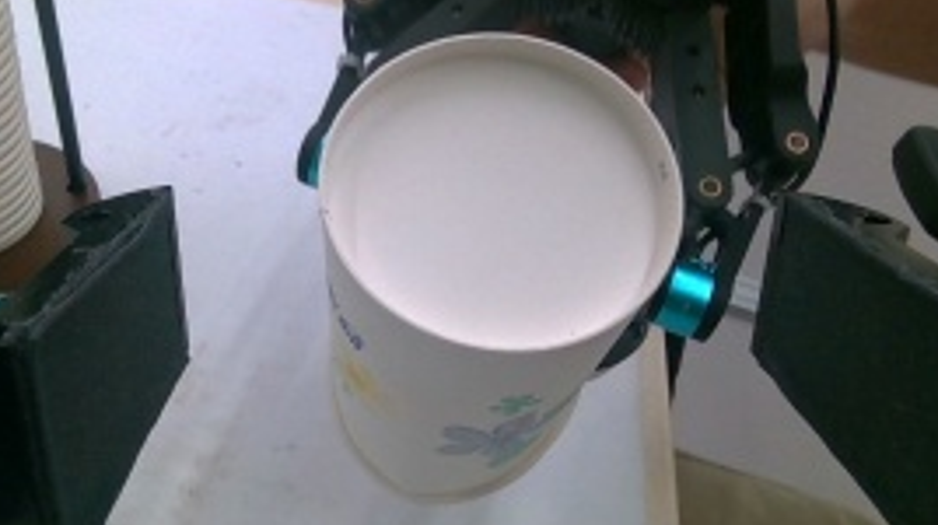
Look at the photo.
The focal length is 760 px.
How far should the jaws open to grab the white paper cup at (502, 180)?
Roughly 5.0cm.
